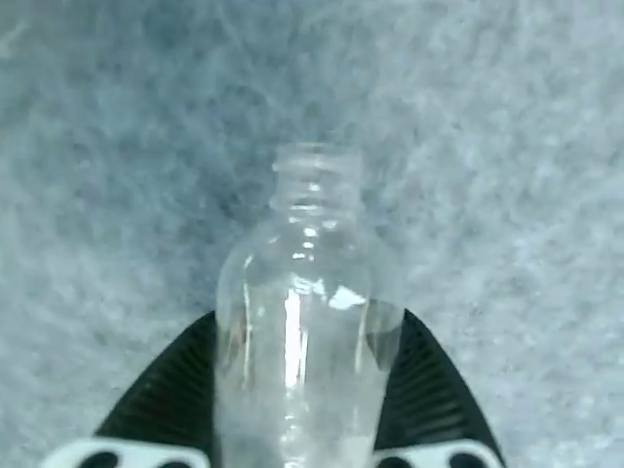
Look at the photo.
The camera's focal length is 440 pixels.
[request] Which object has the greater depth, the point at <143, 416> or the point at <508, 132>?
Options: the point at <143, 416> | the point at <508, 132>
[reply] the point at <508, 132>
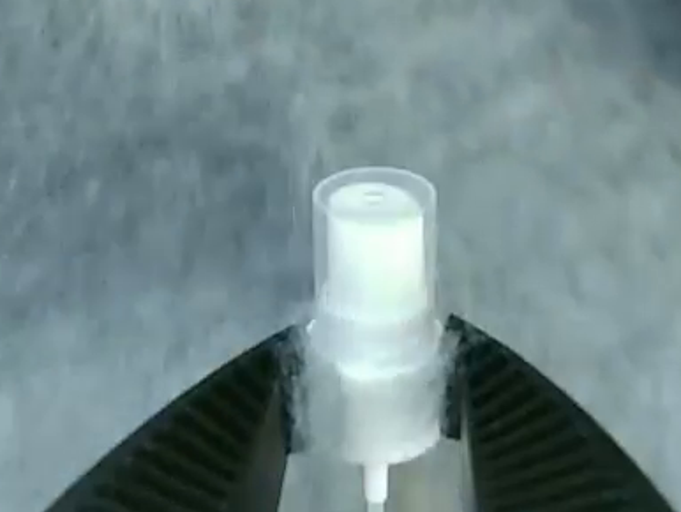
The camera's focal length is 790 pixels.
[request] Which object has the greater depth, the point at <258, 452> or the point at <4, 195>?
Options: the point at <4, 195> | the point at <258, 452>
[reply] the point at <4, 195>
